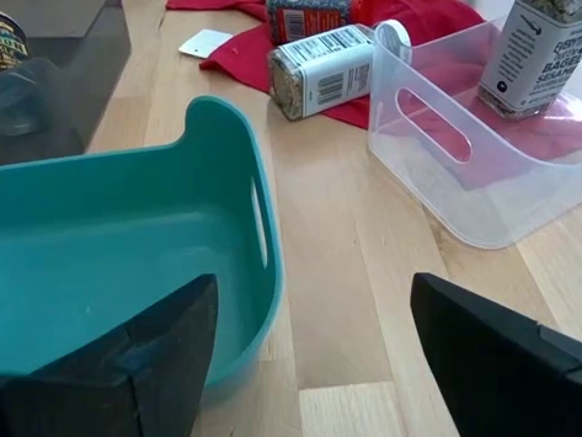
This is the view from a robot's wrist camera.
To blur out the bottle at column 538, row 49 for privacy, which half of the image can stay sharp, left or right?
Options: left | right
left
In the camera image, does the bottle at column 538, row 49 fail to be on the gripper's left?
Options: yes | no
yes
